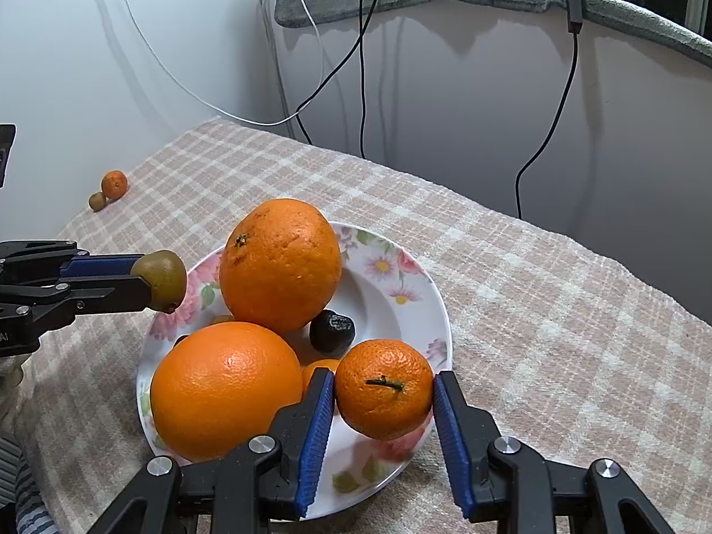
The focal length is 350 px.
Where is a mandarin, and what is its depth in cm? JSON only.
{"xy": [383, 390], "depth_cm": 11.0}
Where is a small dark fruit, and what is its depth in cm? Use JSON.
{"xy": [332, 331], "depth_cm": 18.5}
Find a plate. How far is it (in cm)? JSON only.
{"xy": [432, 303], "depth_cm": 17.9}
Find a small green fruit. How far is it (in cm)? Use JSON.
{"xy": [97, 201], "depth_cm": 33.7}
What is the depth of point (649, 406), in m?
0.158
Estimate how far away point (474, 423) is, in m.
0.090
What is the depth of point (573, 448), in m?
0.153
